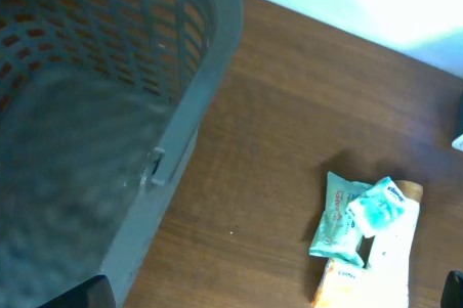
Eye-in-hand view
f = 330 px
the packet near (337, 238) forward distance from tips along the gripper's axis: 30 centimetres
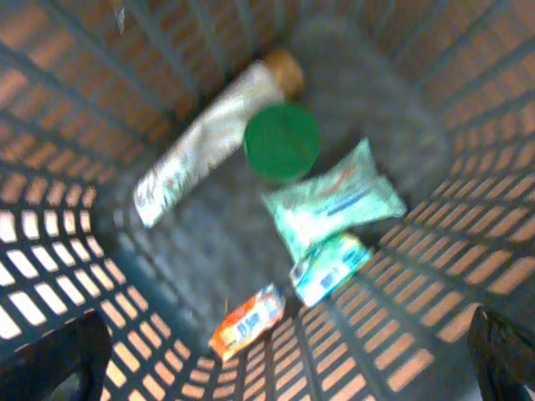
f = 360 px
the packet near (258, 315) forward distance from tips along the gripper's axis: 18 centimetres
